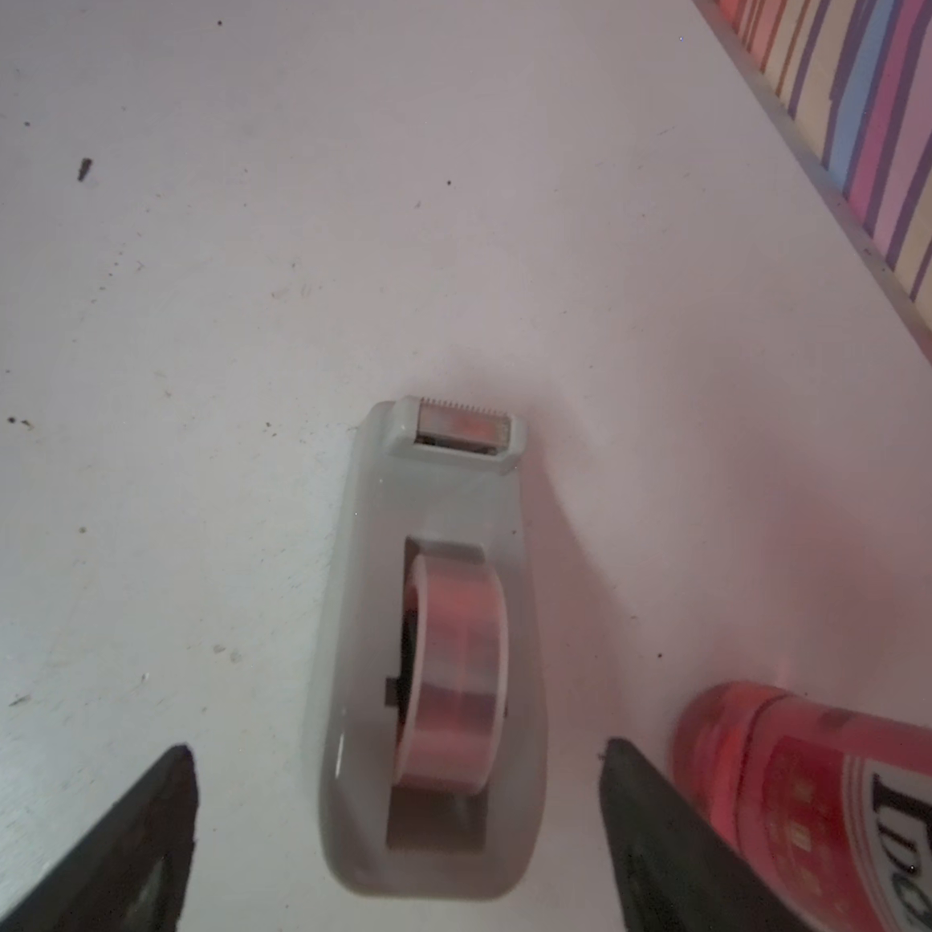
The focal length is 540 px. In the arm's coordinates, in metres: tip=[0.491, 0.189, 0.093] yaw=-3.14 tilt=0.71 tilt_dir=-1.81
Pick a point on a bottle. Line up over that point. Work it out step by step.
Bottle: at (915, 835)
Spot straight below the gripper: (361, 695)
Error right in the picture ≈ 0.104 m
Error up in the picture ≈ -0.015 m
Picture right, in the arm's axes = (cos(yaw), sin(yaw)) = (cos(-3.14), sin(-3.14)) = (-1.000, -0.002)
Picture up, in the arm's axes = (-sin(yaw), cos(yaw)) = (0.002, -1.000)
Move = error right × picture right + error up × picture up = 0.104 × (-1.000, -0.002) + (-0.015) × (0.002, -1.000) = (-0.104, 0.015) m
Target = tip + move = (0.491, 0.189) + (-0.104, 0.015) = (0.387, 0.204) m
Length of the move = √((-0.104)² + 0.015²) = 0.105 m
Lined up before the move (within 0.02 m)? 0.105 ≥ 0.02, so no
